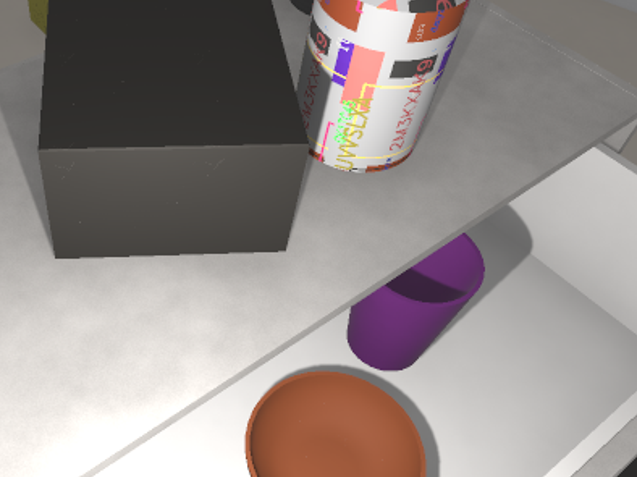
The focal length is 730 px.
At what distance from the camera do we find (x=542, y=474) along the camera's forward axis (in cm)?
50.4

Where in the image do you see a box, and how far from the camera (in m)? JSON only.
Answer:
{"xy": [167, 118], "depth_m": 0.334}

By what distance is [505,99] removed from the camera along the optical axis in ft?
1.69

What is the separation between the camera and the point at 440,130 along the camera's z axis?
0.48 metres

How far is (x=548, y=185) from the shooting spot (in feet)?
1.96

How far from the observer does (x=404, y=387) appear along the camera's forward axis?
529mm

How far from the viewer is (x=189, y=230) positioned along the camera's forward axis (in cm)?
36.5
